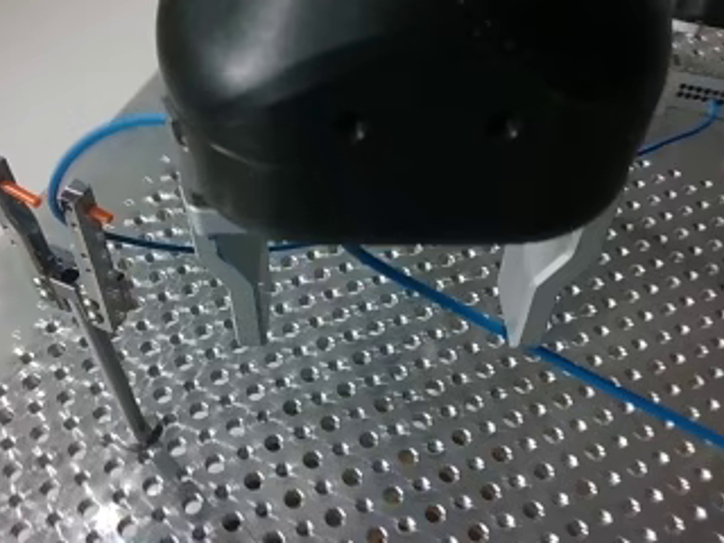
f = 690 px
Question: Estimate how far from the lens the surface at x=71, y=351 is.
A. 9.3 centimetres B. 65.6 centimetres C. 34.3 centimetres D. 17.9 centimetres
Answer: C. 34.3 centimetres

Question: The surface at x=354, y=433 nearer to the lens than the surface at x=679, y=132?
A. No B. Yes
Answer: B. Yes

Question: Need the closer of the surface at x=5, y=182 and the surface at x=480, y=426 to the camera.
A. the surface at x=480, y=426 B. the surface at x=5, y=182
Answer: B. the surface at x=5, y=182

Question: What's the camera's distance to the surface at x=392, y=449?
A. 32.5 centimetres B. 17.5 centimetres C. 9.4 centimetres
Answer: A. 32.5 centimetres

